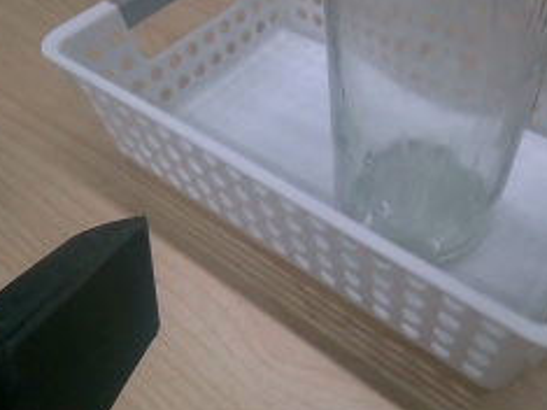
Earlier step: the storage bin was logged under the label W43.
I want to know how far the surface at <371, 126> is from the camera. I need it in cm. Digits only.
17.9
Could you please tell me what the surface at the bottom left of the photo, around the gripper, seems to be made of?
Wood or wood-look material
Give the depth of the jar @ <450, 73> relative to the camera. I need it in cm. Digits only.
14.8
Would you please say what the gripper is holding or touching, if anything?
The gripper doesn't appear to be holding or touching anything.
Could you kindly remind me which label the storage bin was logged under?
The storage bin was logged under the label W43.
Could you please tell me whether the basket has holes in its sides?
Yes, it does.
